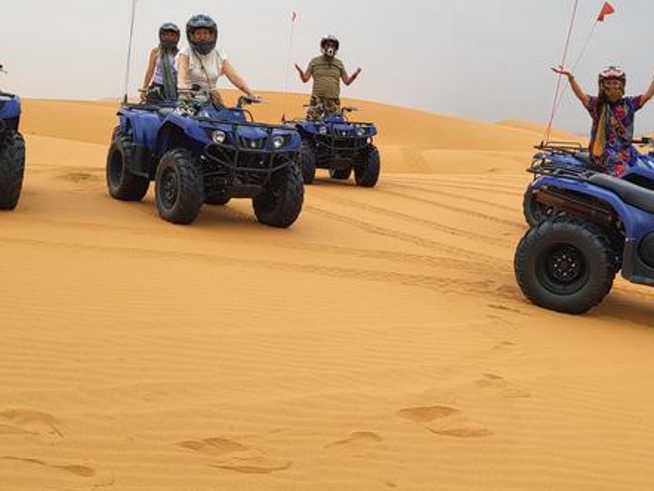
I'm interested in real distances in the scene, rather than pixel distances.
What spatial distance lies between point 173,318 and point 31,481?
2.53 metres

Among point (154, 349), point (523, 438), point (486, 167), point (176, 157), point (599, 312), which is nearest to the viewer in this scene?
point (523, 438)

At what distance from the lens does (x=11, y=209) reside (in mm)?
9963

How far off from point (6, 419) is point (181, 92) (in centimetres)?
710

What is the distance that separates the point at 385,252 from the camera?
9.93 m

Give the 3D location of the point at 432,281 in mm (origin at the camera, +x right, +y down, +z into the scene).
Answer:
(945, 324, 8478)

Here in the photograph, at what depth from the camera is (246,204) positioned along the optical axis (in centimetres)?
1225

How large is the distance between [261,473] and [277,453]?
226 mm

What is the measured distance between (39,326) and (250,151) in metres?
4.59

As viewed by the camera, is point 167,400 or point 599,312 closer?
point 167,400

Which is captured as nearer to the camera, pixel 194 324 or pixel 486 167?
pixel 194 324

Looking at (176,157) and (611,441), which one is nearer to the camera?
(611,441)

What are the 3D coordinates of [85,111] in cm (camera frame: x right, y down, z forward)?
(-1001, -555, 4043)

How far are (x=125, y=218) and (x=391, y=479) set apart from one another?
23.3ft

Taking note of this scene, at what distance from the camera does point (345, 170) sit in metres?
16.4

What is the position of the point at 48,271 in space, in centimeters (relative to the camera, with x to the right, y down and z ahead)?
(-198, 19, 696)

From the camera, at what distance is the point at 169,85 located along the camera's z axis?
11465 mm

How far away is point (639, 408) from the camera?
5009 mm

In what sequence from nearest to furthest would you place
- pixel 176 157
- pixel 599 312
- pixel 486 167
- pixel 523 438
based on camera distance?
1. pixel 523 438
2. pixel 599 312
3. pixel 176 157
4. pixel 486 167

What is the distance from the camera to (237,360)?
16.8 feet

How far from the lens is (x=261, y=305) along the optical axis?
656 centimetres

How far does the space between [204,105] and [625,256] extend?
5.05 meters

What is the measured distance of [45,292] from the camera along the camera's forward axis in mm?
6242
